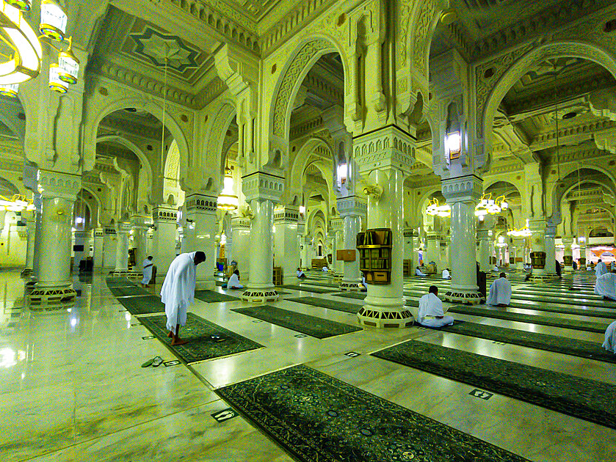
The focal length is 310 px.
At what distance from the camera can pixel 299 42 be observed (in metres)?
6.56

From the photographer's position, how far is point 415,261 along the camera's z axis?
1769cm

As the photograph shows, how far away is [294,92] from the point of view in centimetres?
723

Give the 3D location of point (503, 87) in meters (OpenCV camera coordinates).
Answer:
(4.63, -3.39, 7.15)

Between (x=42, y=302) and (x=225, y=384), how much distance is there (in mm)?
5828

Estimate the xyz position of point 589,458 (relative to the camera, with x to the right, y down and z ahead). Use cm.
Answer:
(148, 120, 152)

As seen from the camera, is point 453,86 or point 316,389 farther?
point 453,86

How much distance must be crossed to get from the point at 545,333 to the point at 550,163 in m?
12.2

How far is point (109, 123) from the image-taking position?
37.8ft

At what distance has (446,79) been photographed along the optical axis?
23.7ft

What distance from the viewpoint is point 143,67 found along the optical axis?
28.8ft

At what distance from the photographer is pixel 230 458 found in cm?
162

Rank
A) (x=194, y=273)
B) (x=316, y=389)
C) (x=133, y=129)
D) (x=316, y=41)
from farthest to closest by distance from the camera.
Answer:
1. (x=133, y=129)
2. (x=316, y=41)
3. (x=194, y=273)
4. (x=316, y=389)

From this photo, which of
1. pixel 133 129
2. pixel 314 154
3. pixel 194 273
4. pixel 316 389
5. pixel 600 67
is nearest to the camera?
pixel 316 389

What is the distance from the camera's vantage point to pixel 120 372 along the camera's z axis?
9.27 feet

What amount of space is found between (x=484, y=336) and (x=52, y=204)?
8263 millimetres

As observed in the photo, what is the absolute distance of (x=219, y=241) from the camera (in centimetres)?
2221

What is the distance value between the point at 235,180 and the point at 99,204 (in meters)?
7.43

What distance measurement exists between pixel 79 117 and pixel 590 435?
9.06 meters

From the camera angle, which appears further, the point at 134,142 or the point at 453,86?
the point at 134,142

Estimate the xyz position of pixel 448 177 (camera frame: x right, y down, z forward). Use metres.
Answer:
(3.48, -1.31, 7.50)

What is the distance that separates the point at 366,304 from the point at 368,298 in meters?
0.11

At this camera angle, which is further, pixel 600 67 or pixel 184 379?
pixel 600 67
